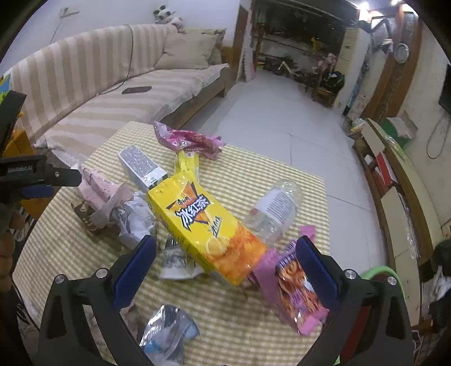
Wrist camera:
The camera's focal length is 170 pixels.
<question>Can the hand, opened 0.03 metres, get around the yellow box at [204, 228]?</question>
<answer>No</answer>
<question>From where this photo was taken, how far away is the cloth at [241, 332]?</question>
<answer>0.161 metres</answer>
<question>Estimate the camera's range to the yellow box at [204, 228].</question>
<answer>0.167 metres</answer>
